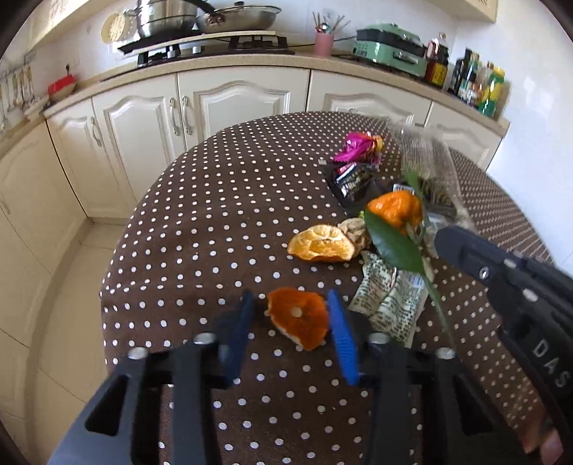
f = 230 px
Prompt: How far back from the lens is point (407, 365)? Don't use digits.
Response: six centimetres

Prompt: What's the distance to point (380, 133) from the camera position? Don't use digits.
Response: thirty-two centimetres

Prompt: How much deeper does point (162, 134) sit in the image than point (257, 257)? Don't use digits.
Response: fifty-three centimetres

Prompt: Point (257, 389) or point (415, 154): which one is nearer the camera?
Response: point (257, 389)

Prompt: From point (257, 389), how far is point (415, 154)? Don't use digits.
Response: twenty-eight centimetres

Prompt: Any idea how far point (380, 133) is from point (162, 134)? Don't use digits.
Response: seventy-two centimetres

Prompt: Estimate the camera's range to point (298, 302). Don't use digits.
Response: twelve centimetres

